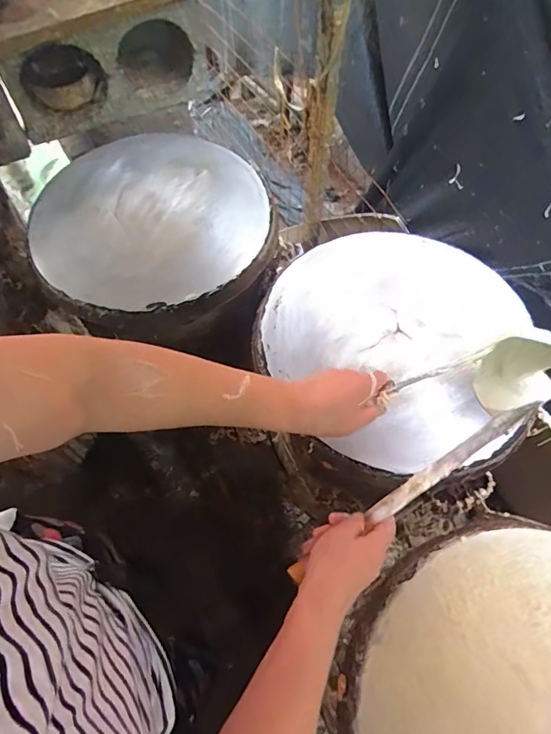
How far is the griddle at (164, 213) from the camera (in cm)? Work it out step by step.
Endpoints: (28, 222), (271, 222)
True size ≈ 38.9 cm
Apparent size = 271 - 28 = 243 px
Focal length ≈ 460 px
Depth = focal length · true size / apparent size = 460 · 38.9 / 243 = 73.6 cm
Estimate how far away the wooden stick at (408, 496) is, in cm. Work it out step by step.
Endpoints: (290, 577), (534, 403)
True size ≈ 33.7 cm
Apparent size = √((534 - 290)² + (577 - 403)²) = 300 px
Depth = focal length · true size / apparent size = 460 · 33.7 / 300 = 51.7 cm
